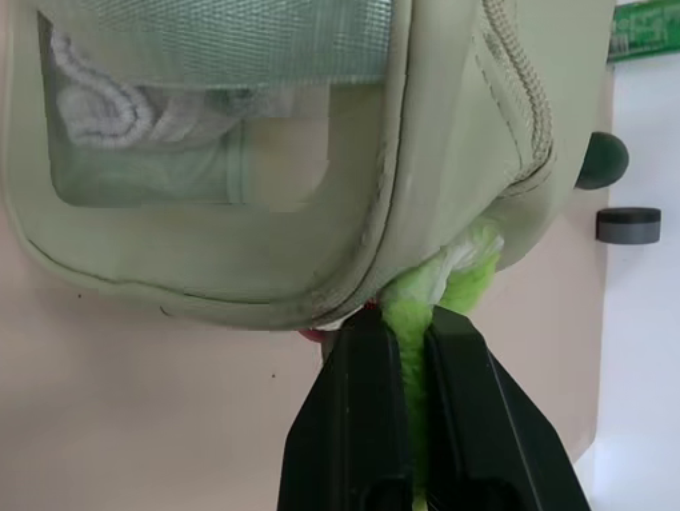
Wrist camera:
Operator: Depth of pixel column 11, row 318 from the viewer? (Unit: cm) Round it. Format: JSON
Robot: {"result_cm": 16}
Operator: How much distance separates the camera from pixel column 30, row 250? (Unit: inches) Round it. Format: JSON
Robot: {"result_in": 6}
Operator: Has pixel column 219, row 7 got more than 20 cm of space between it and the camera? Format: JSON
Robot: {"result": false}
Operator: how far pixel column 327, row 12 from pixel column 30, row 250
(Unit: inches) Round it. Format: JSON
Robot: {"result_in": 5}
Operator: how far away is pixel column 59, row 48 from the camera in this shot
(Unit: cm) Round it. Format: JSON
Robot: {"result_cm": 16}
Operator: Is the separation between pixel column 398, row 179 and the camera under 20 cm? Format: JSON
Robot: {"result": true}
